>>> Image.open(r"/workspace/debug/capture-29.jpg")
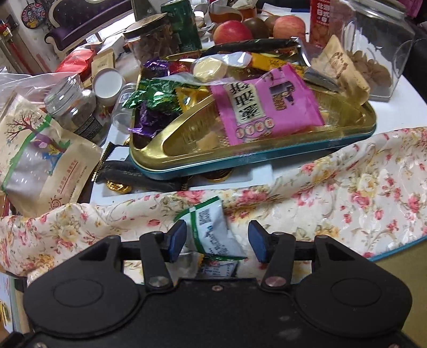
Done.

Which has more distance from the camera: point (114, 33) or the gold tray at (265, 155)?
Point (114, 33)

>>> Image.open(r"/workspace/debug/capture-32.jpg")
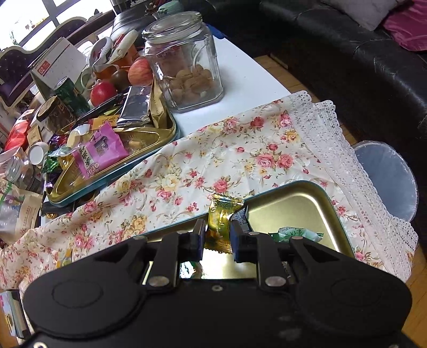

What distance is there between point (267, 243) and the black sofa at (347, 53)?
About 621 mm

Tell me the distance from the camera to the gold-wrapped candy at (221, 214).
About 136 mm

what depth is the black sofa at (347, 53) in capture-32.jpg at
About 413 mm

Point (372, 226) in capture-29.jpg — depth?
About 161 mm

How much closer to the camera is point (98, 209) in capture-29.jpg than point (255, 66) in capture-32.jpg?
262 mm

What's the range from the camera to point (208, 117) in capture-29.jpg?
About 195 mm

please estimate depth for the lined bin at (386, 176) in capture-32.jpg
About 341 mm

